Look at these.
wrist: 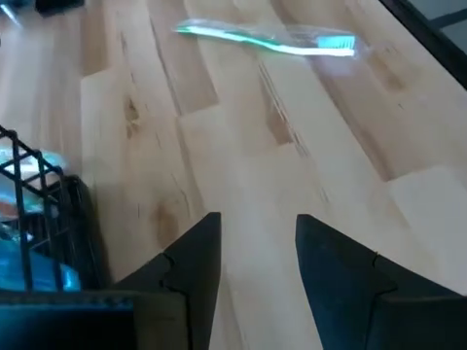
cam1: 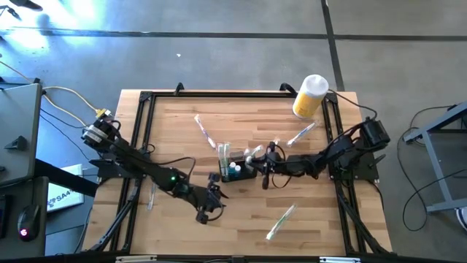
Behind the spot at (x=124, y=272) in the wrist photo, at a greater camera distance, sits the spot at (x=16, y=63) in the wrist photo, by sixteen centimetres.
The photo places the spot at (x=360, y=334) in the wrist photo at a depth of six centimetres.
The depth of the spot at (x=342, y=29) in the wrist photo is thirty centimetres.
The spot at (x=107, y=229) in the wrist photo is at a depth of twenty-four centimetres.
